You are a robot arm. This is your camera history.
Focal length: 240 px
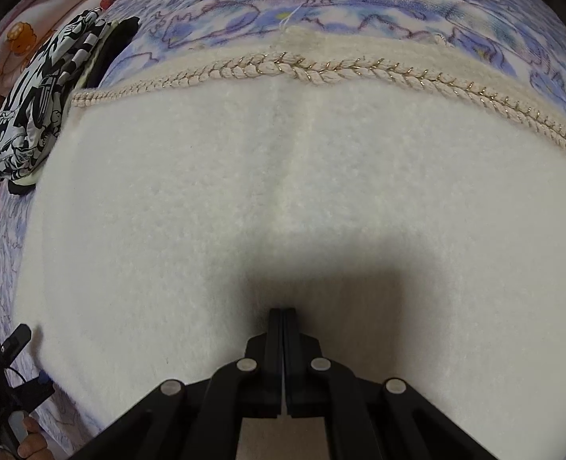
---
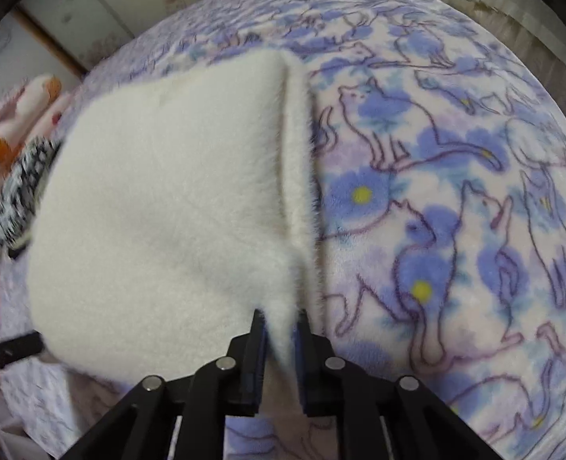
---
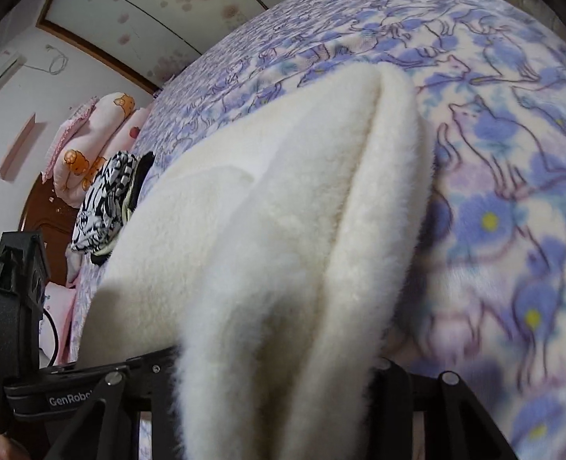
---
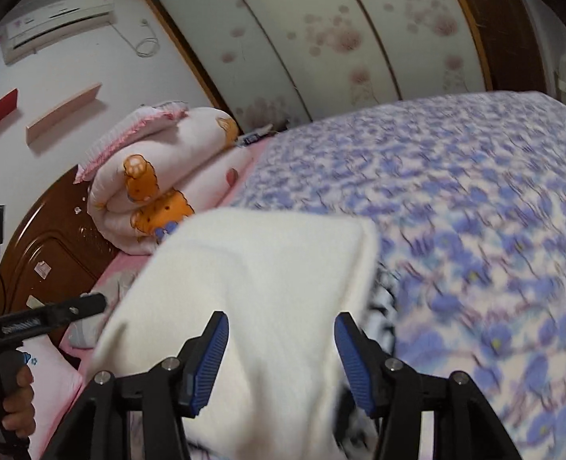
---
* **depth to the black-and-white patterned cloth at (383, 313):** 21.2 cm
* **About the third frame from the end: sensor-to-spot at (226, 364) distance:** 7.2 cm
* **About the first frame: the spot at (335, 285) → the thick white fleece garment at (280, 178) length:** 6.0 cm
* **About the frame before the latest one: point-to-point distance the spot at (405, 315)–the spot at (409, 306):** 0.6 cm
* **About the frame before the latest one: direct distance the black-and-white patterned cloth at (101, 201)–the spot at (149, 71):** 211.0 cm
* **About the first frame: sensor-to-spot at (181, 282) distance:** 12.8 cm
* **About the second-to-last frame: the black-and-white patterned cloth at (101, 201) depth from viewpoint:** 47.0 cm
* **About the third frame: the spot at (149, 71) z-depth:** 171.7 cm
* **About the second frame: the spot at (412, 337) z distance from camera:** 11.2 cm
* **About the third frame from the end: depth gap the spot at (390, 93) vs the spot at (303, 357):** 9.2 cm
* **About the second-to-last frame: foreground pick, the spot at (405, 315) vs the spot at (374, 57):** The spot at (405, 315)
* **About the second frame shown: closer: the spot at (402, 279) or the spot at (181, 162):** The spot at (402, 279)
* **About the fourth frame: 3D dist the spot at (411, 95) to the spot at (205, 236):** 171.0 cm
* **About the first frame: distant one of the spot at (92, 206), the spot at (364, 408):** The spot at (92, 206)
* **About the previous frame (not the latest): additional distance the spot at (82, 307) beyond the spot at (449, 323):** 48.7 cm
